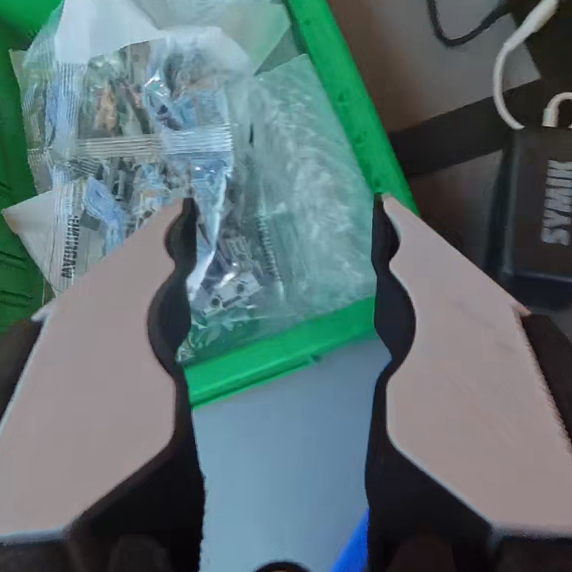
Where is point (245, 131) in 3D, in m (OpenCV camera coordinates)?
(-0.021, -0.084, 0.291)

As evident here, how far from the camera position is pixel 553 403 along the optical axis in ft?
0.26

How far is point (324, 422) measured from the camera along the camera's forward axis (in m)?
0.30

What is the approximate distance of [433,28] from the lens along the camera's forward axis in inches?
12.83

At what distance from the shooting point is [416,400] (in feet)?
0.26

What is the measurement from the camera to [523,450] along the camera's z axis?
0.237 ft

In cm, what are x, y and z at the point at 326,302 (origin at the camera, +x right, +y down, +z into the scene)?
(2.1, 0.8, 27.5)

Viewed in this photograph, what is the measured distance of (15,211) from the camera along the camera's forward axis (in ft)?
0.99

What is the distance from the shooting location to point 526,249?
235mm

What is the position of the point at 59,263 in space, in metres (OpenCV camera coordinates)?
(-0.124, -0.013, 0.303)

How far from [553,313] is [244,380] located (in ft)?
0.54

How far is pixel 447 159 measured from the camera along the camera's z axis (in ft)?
1.02

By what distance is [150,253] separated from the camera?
110mm
